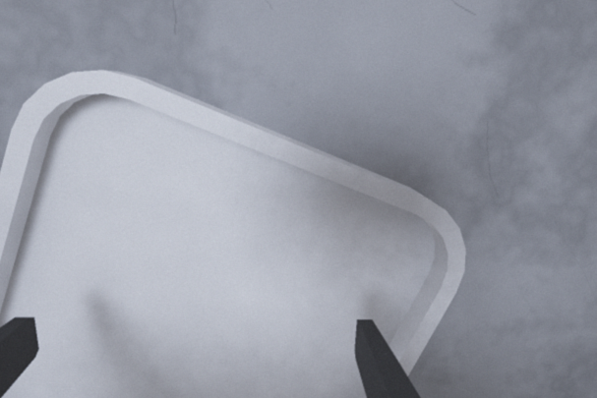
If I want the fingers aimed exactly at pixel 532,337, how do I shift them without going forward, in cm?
12.3 centimeters right and 3.2 centimeters down
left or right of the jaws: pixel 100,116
Left
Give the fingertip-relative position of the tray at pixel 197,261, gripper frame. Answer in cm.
0.5 centimeters left, 0.7 centimeters up and 2.9 centimeters forward
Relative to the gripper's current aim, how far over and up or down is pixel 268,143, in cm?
1.9 centimeters right and 4.8 centimeters up
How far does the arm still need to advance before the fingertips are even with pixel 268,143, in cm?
Roughly 2.0 centimeters
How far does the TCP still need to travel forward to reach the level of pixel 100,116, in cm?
Roughly 2.6 centimeters
